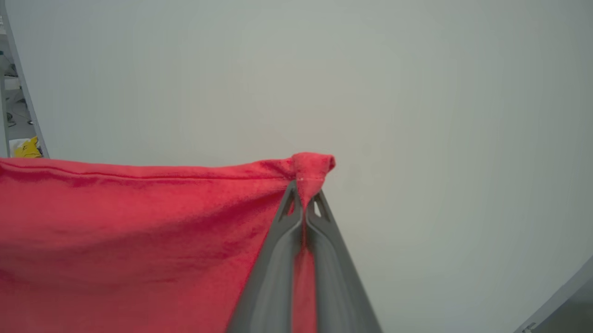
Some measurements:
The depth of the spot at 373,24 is 29.6 centimetres.
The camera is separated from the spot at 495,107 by 28.8 centimetres.
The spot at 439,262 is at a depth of 39.9 centimetres.
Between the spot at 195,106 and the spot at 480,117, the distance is 46.6 centimetres.
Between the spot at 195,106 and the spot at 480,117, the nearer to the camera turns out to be the spot at 480,117.
